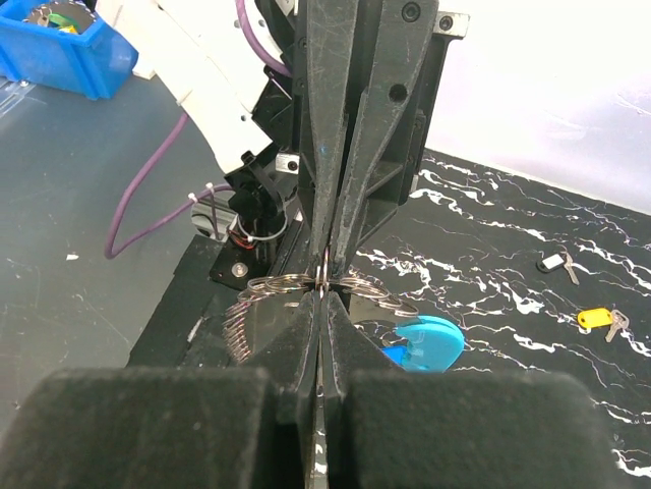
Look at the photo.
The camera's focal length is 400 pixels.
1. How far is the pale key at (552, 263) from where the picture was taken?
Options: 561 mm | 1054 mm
561 mm
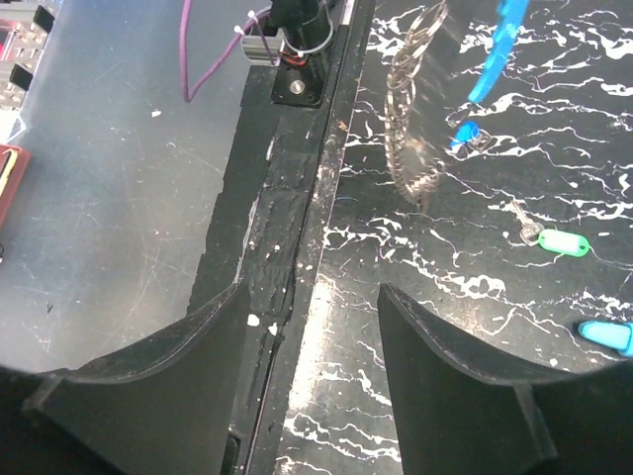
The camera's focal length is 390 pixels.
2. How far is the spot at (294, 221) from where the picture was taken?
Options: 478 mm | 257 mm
478 mm
